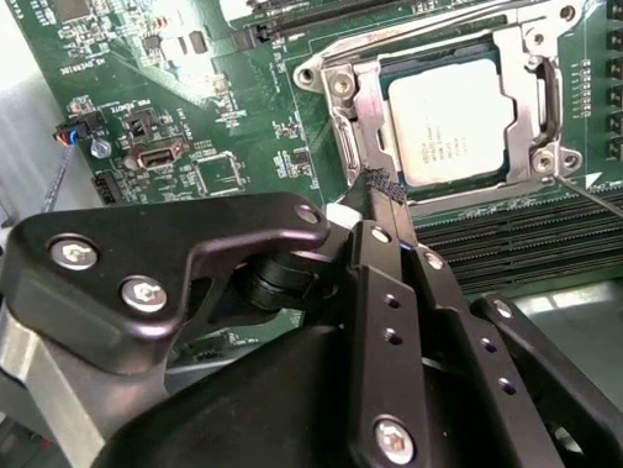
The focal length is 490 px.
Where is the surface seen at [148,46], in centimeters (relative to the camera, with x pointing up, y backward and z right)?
(6.7, -17.8, -5.8)

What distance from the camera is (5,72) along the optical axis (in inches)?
7.88

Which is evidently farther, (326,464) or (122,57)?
(122,57)

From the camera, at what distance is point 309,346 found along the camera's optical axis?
0.085m

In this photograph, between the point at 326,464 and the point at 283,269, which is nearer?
the point at 326,464

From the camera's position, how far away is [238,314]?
0.108 m

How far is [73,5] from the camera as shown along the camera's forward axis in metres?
0.173

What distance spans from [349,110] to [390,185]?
3.9cm

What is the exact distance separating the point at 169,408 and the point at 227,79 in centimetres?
14.2

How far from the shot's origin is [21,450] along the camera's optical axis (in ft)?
0.705

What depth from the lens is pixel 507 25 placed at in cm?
16.4

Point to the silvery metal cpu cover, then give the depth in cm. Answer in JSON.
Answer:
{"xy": [528, 74], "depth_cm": 16.7}

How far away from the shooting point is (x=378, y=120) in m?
0.179

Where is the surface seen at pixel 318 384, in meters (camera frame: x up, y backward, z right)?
(-0.024, -0.078, 0.001)

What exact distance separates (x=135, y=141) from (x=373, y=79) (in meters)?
0.096

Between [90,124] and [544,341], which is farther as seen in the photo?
[90,124]

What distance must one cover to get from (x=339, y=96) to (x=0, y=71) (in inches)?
5.42

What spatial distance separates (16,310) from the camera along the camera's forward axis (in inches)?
2.88
